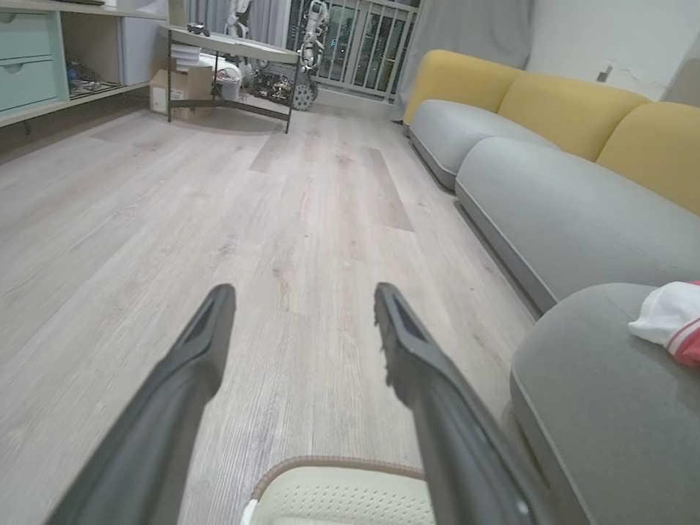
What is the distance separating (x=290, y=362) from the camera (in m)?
0.746

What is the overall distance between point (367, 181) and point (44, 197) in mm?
1349

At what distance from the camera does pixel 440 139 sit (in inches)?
82.90

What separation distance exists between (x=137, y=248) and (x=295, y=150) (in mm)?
1271

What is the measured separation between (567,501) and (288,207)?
1134 mm

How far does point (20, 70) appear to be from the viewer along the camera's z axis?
1.034 meters

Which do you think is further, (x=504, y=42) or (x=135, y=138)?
(x=504, y=42)

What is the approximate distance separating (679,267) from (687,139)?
920mm

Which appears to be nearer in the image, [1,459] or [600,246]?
[1,459]

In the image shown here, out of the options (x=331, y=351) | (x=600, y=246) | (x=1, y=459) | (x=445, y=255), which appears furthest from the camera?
(x=445, y=255)

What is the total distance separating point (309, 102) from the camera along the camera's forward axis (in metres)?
3.079

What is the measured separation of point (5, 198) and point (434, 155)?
1.972m

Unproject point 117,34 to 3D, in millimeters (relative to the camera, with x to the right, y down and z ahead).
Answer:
(-1122, -1108, 1550)

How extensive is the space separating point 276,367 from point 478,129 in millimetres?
1628

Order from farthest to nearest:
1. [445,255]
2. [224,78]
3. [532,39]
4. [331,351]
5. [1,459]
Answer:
[532,39]
[224,78]
[445,255]
[331,351]
[1,459]

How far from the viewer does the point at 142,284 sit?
0.818 meters

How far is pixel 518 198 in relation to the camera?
1294 millimetres

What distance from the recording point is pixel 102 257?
0.859m

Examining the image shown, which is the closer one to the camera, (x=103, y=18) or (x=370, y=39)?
(x=103, y=18)

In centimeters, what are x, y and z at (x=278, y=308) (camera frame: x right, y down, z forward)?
(-18.0, 11.4, 87.3)

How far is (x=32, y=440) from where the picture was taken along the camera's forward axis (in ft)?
1.598

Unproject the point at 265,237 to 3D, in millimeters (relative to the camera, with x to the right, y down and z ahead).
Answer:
(-276, -83, 1138)

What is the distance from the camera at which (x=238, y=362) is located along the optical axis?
2.325 feet
